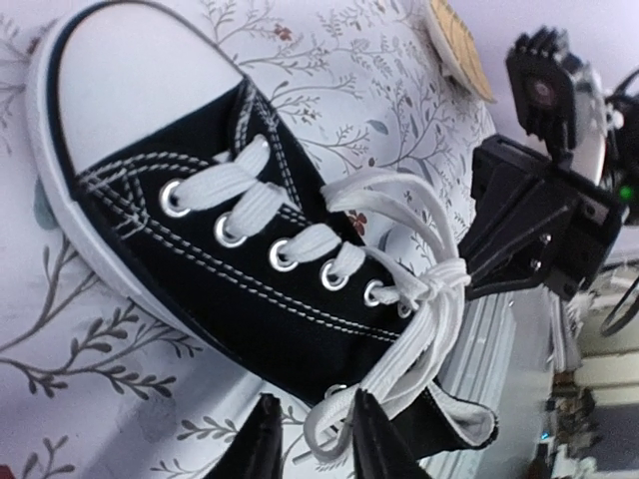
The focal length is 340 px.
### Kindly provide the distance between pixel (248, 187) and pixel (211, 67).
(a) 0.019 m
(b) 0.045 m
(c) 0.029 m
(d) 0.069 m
b

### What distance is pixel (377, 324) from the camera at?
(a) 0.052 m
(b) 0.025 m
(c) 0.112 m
c

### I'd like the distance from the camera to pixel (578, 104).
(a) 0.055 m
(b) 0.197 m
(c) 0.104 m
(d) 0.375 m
c

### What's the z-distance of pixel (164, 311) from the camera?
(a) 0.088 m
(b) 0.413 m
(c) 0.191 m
a

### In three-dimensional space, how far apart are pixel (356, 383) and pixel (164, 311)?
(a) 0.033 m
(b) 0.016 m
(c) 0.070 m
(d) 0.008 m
c

